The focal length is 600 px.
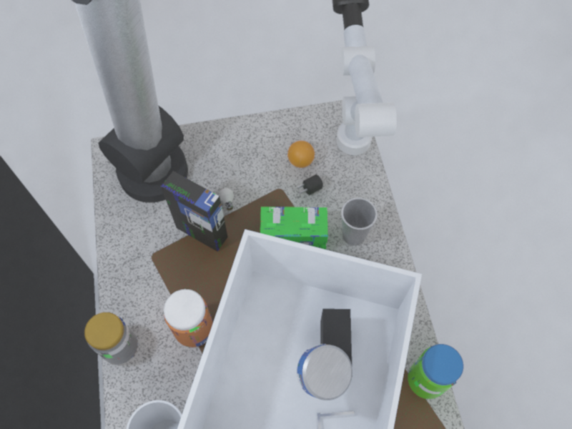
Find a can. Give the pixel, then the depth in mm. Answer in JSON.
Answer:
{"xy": [324, 372], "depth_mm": 932}

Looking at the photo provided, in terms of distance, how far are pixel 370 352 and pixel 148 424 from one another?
0.403m

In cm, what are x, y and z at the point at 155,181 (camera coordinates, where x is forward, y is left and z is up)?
(119.8, 26.3, 6.7)

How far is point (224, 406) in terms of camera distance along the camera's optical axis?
103.3 centimetres

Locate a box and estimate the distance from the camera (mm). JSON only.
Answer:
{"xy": [296, 224], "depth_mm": 1116}

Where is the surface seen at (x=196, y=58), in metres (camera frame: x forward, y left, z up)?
(2.342, 0.350, 0.612)

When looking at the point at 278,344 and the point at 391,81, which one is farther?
the point at 391,81

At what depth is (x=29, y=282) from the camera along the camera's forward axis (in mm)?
1346

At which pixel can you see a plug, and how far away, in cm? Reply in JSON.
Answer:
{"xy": [312, 184], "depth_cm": 119.9}

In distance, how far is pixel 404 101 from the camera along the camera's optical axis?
88.64 inches

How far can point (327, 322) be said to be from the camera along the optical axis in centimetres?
101.7

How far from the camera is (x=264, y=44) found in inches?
93.53

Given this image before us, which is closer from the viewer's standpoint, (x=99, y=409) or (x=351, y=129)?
(x=351, y=129)

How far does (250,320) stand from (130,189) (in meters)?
0.359

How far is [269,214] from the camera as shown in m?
1.126

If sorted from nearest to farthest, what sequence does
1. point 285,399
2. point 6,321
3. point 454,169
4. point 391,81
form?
point 285,399, point 6,321, point 454,169, point 391,81

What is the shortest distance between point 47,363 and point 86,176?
88.5 centimetres

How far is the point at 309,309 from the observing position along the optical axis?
1111 millimetres

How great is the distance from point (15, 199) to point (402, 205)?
4.048 ft

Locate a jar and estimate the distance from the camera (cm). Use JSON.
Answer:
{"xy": [435, 371], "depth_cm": 93.8}

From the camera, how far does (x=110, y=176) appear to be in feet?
4.079
